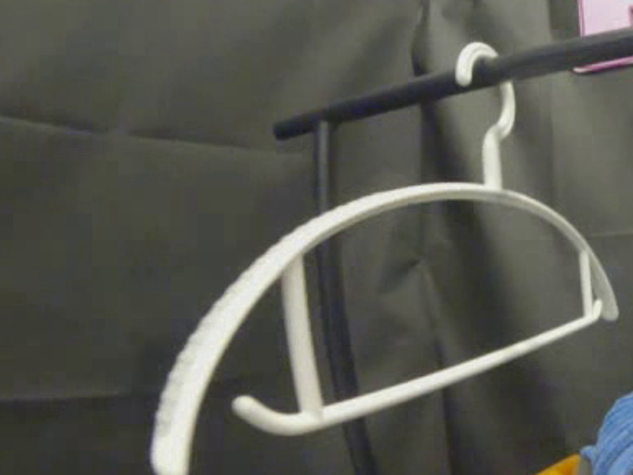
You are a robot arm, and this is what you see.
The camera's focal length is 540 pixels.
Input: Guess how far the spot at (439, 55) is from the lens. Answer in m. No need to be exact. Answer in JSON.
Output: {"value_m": 1.04}
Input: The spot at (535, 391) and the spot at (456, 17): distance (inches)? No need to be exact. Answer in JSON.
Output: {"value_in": 35}
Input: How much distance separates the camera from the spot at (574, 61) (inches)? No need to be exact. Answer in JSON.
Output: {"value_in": 9}
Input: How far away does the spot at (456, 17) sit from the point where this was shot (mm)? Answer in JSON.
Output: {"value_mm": 1050}
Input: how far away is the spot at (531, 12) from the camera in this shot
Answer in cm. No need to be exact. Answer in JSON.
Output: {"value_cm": 92}
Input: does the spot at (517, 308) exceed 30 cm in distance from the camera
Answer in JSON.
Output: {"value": true}
